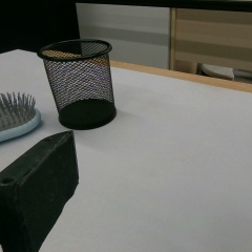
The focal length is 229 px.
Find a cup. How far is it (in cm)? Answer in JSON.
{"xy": [78, 83], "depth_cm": 26.9}
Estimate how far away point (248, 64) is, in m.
1.38
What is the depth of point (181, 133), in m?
0.30
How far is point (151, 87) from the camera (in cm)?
42.3
